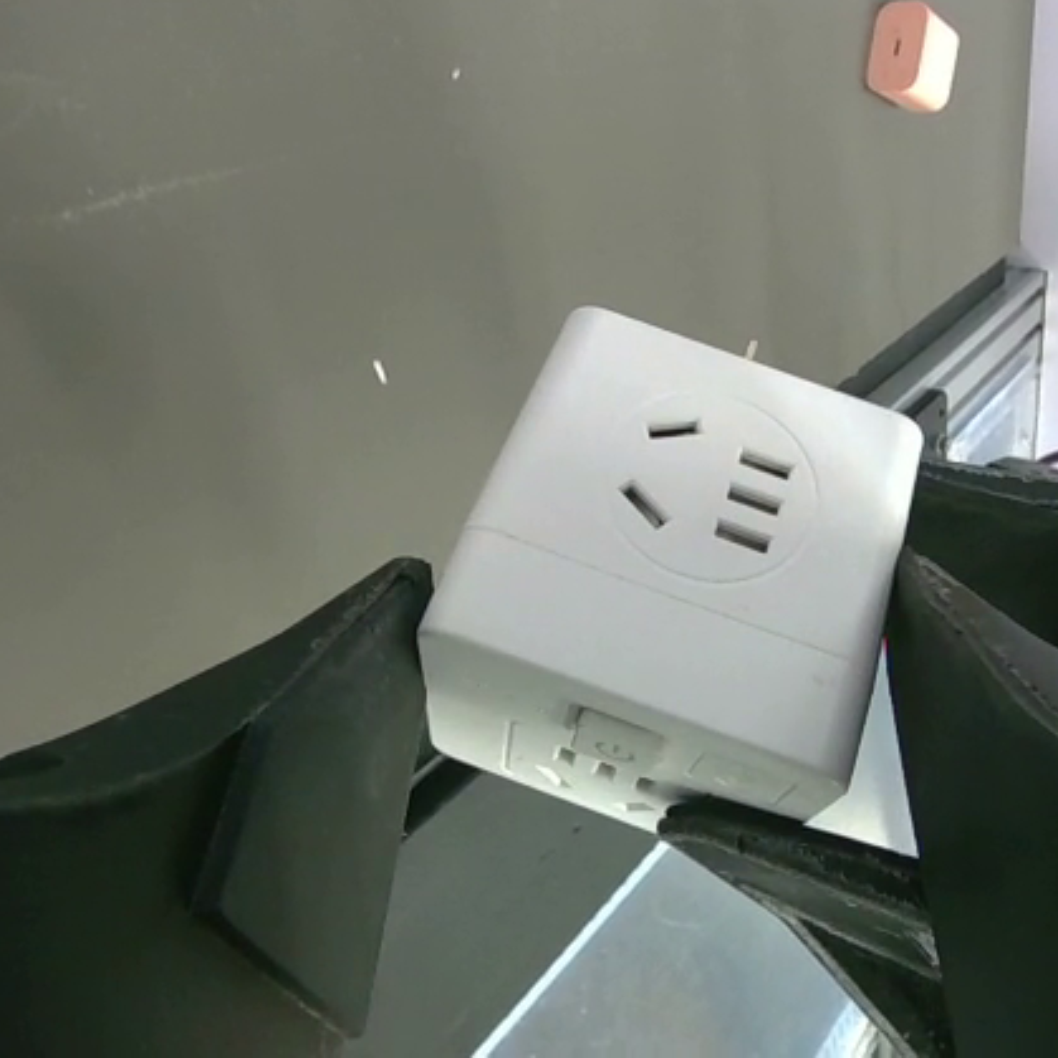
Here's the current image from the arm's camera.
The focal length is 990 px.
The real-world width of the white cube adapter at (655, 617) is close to 57 mm.
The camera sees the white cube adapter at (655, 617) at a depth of 127 mm.
